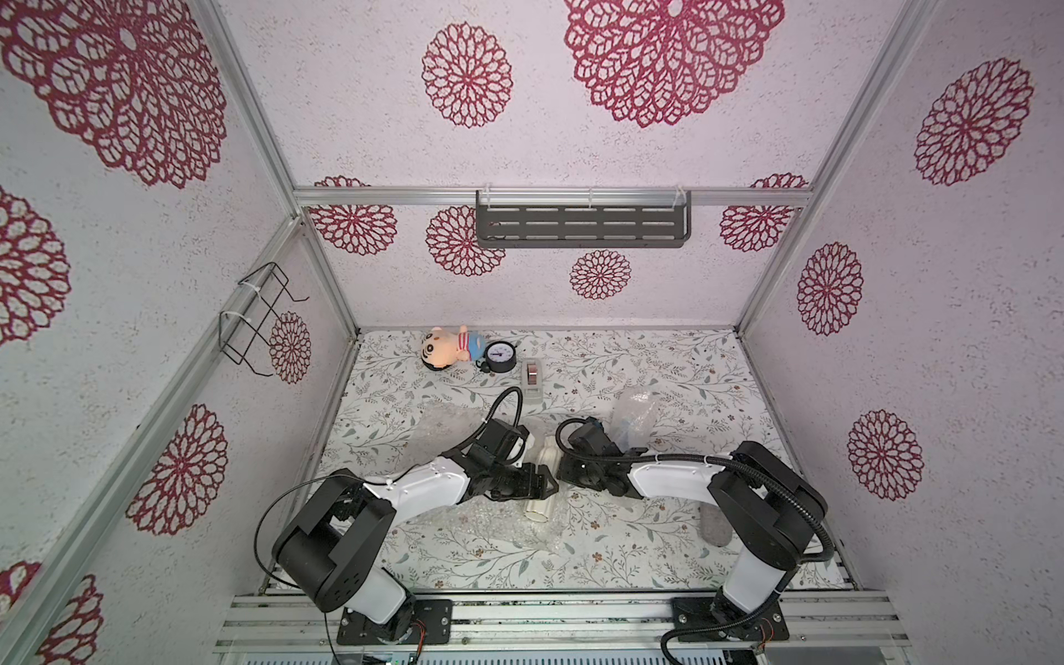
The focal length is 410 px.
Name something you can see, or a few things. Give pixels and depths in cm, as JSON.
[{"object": "plush boy doll", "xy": [440, 349], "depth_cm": 108.3}, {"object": "aluminium rail base frame", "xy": [864, 627], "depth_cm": 76.1}, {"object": "black alarm clock", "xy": [499, 356], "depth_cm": 114.0}]
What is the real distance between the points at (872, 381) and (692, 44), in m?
0.73
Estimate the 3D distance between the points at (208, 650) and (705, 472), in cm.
89.0
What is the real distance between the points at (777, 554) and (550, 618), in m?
0.46
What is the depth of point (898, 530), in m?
0.77
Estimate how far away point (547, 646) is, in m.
0.74
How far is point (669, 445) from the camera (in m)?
0.99
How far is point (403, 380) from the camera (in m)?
1.12
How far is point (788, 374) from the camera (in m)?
1.08
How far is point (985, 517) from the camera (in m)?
0.62
